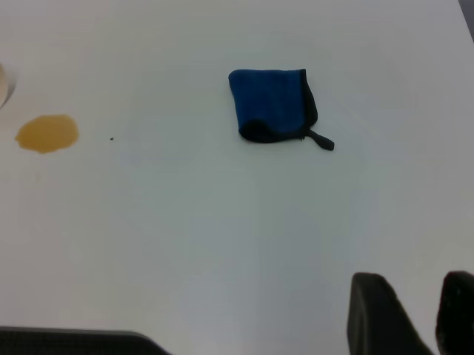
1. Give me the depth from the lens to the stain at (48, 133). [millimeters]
597mm
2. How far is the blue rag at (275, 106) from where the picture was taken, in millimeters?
603mm
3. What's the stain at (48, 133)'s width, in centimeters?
7.5cm
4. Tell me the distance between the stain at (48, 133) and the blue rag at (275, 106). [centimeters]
30.2cm
